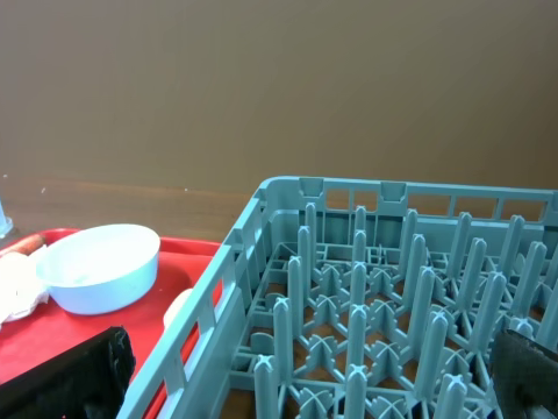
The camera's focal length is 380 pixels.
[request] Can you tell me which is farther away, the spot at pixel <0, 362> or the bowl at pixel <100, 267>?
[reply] It's the bowl at pixel <100, 267>.
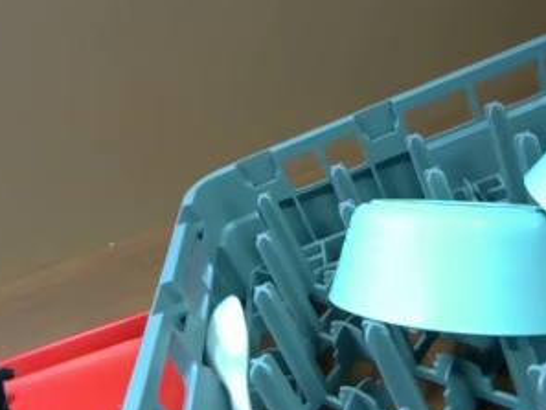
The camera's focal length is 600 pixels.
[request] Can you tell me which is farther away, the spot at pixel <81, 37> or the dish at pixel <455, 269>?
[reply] It's the spot at pixel <81, 37>.
